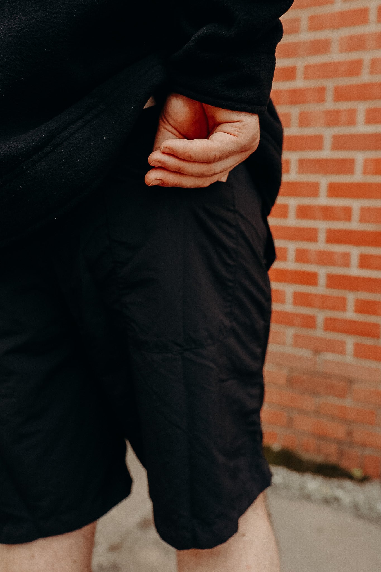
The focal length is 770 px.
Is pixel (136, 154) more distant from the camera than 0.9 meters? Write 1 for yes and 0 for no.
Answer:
1
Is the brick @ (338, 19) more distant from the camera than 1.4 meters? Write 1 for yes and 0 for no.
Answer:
1
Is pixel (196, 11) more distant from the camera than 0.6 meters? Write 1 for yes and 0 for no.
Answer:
1
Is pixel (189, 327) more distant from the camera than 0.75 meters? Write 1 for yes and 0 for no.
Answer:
1
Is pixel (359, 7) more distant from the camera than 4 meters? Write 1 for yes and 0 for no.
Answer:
0
